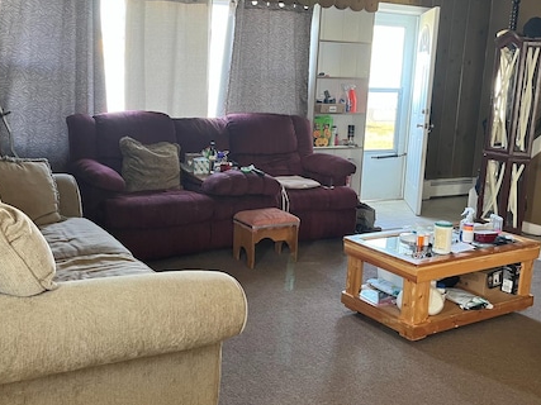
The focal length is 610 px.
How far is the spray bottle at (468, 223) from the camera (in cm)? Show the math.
Edge pixels: (469, 207), (466, 242)
Real size ≈ 20.3 cm
Size in the image = sqrt((469 - 466)^2 + (242 - 207)^2) = 35 px
Depth = focal length * real size / size in the image = 610 * 20.3 / 35 = 353.8 cm
